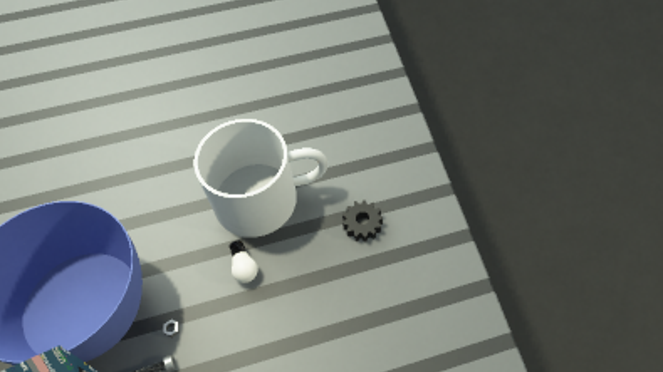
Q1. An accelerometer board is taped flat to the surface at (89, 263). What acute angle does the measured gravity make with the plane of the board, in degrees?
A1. roughly 89 deg

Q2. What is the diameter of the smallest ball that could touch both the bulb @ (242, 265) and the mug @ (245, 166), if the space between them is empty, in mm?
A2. roughly 10 millimetres

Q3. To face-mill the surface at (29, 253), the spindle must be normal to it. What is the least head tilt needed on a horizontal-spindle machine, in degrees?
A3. roughly 15 deg

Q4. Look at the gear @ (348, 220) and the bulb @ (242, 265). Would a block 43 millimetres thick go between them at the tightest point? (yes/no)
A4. yes

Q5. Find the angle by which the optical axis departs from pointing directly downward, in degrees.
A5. roughly 29 deg

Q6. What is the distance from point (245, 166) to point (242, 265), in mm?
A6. roughly 121 millimetres

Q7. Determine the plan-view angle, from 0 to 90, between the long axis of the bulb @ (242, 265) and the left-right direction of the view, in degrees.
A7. roughly 69 deg

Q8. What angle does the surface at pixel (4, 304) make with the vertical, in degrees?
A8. roughly 18 deg

